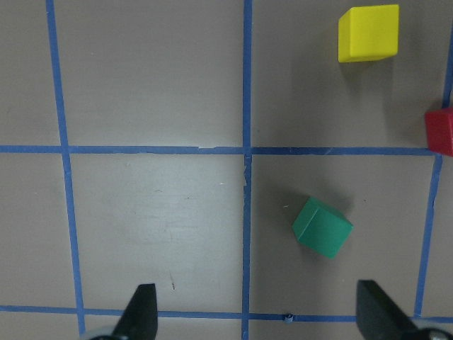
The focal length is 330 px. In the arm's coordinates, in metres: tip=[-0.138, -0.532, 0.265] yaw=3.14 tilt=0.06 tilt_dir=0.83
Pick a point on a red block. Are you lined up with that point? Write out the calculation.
Red block: at (437, 120)
Where the gripper would land: (247, 182)
Gap right in the image: about 0.221 m
Gap up in the image: about 0.075 m
Image right, in the arm's axes = (cos(yaw), sin(yaw)) = (cos(3.14), sin(3.14)) = (-1.000, 0.002)
Image up, in the arm's axes = (-sin(yaw), cos(yaw)) = (-0.002, -1.000)
Move = gap right * image right + gap up * image up = 0.221 * (-1.000, 0.002) + 0.075 * (-0.002, -1.000) = (-0.221, -0.075) m
Target = tip + move = (-0.138, -0.532) + (-0.221, -0.075) = (-0.359, -0.607) m
Length of the move = sqrt((-0.221)^2 + (-0.075)^2) = 0.233 m
Lined up (within 0.02 m)? 0.233 >= 0.02, so no
